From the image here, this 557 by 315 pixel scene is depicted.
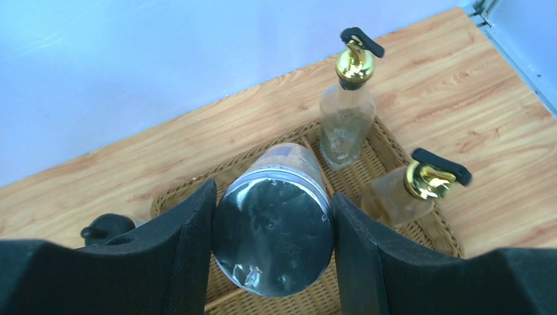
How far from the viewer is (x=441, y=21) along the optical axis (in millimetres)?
585

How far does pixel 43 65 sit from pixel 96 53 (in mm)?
67

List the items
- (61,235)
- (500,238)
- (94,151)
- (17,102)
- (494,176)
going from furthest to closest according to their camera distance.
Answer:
(94,151)
(61,235)
(494,176)
(500,238)
(17,102)

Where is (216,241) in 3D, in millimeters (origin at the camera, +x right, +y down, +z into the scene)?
(-21, 25, 88)

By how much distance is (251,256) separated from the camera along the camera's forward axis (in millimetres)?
119

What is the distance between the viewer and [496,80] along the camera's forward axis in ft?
1.739

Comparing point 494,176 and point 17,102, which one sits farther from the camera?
point 494,176

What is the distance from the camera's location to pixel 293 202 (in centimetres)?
11.8

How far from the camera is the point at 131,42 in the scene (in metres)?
0.390

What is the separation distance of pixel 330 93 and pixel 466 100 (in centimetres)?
35.4

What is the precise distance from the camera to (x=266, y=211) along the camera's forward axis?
0.391 feet

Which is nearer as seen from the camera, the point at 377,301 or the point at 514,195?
the point at 377,301

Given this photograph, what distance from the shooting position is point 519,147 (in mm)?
484

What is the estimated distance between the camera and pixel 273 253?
0.392 ft

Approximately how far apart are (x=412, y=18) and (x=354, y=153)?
0.352m

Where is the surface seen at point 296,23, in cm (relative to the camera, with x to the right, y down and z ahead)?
(2.2, -23.0, 47.3)

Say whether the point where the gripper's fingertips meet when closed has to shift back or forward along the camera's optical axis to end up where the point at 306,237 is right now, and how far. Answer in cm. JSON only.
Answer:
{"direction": "back", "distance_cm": 3.1}

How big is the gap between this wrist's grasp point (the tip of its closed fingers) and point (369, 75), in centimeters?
16.2

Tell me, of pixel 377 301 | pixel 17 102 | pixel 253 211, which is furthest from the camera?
pixel 17 102

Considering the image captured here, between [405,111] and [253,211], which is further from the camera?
[405,111]

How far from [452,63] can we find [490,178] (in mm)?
233

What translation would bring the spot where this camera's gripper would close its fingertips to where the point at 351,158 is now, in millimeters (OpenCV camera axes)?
(110, -21, 305)

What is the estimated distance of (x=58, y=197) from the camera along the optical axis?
53.5 cm

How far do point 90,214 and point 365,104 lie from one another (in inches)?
20.35

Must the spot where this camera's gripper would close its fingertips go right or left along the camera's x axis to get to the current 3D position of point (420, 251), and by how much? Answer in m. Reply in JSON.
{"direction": "right", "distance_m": 0.037}

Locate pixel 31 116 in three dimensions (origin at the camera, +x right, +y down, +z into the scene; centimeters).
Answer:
(-39.1, -6.8, 43.4)

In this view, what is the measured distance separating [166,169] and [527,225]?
619 mm
